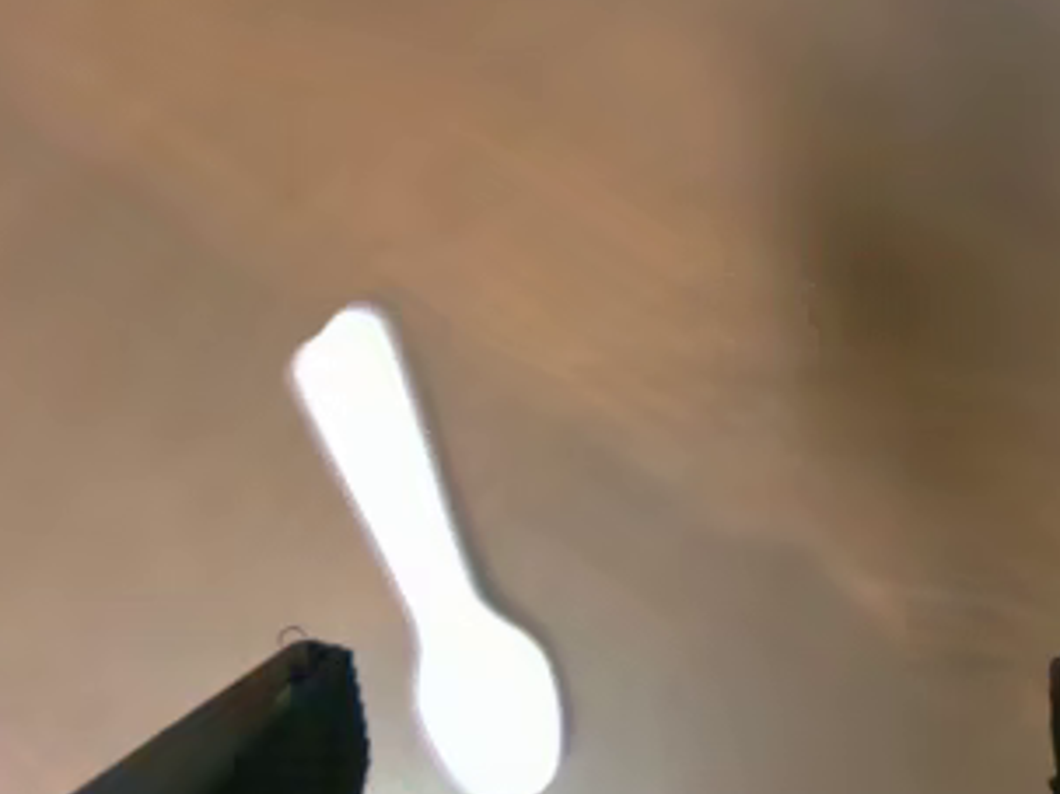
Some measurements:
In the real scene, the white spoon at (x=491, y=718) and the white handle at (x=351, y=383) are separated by twelve centimetres, point to point.
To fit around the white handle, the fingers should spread three centimetres.
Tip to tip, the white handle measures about ten centimetres.
